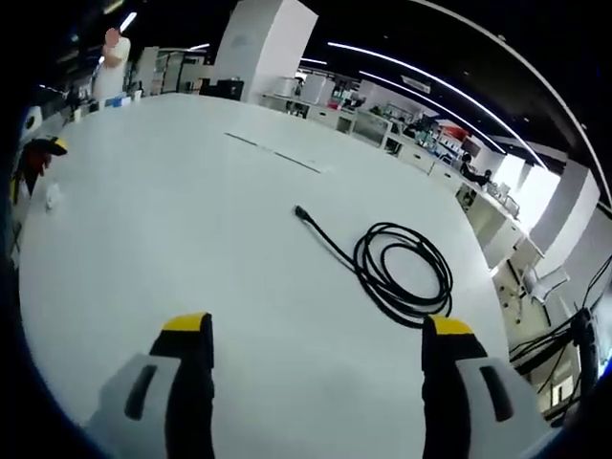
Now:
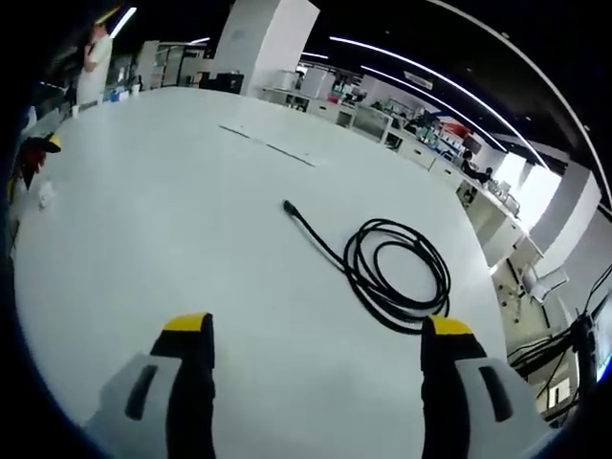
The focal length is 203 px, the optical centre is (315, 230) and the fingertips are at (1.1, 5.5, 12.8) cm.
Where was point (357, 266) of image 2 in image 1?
[366, 266]
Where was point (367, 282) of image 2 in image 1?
[376, 281]
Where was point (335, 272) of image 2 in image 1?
[346, 271]
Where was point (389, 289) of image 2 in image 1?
[397, 287]
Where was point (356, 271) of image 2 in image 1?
[365, 270]
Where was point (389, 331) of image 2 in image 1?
[397, 326]
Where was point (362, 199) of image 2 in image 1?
[367, 204]
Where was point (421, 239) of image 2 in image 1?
[423, 241]
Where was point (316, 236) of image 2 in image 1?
[327, 239]
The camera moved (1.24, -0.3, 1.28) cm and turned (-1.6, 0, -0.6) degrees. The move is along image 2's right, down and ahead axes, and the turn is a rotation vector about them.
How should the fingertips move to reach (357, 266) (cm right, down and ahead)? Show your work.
Same point in image 1: (366, 266)
Lens distortion: small
With the camera's turn undone = (366, 266) rotated by (1.6, 0, 0.6) degrees = (365, 261)
Disparity in x = 365 − 357 = 8 px, too small to triangulate
Estimated depth ≈ 20.9 cm
Right of the camera ≈ 4.4 cm
Down from the camera ≈ 3.9 cm
From the fingertips = (right, down, depth) − fingertips = (4.4, 3.9, 20.9) − (1.1, 5.5, 12.8) = (3.3, -1.6, 8.1) cm
Between the fingers? no
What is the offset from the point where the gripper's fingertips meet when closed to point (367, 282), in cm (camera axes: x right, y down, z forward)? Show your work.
Same point in image 1: (376, 281)
Lens distortion: small
With the camera's turn undone = (376, 281) rotated by (1.6, 0, 0.6) degrees = (375, 276)
Disparity in x = 375 − 367 = 8 px, too small to triangulate
Estimated depth ≈ 19.2 cm
Right of the camera ≈ 5.1 cm
Down from the camera ≈ 5.2 cm
From the fingertips = (right, down, depth) − fingertips = (5.1, 5.2, 19.2) − (1.1, 5.5, 12.8) = (4.0, -0.3, 6.4) cm
Between the fingers? no
